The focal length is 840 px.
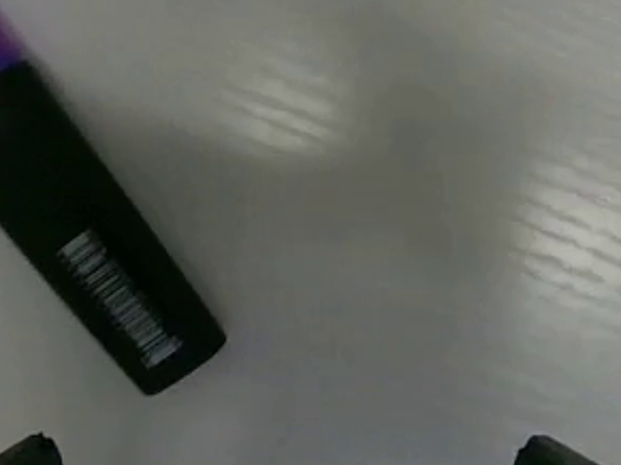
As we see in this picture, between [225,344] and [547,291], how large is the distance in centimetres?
7.2

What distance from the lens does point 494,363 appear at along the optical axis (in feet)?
0.61

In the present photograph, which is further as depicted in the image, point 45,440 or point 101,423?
point 101,423

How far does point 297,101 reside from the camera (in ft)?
0.59

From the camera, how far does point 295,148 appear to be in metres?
0.18

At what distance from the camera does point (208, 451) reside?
0.640ft

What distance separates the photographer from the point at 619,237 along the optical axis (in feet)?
0.59

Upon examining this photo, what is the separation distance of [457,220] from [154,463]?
0.299 feet

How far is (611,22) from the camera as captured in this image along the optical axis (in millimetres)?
175

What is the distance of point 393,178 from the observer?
182mm

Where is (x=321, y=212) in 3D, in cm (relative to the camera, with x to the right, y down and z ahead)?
(0.2, -0.4, 18.4)

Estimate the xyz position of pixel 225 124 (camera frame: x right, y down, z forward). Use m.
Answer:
(-0.018, -0.022, 0.182)

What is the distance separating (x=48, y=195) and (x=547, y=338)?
11.1 centimetres

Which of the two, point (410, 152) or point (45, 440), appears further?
point (410, 152)

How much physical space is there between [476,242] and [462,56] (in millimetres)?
39

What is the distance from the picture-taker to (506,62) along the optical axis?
17.7 centimetres

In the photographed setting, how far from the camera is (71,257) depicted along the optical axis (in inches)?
6.89

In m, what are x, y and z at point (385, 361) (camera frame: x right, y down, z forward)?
(0.017, 0.029, 0.189)

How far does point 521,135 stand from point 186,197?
0.238ft

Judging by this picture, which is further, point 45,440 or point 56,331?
point 56,331

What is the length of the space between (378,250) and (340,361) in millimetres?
27
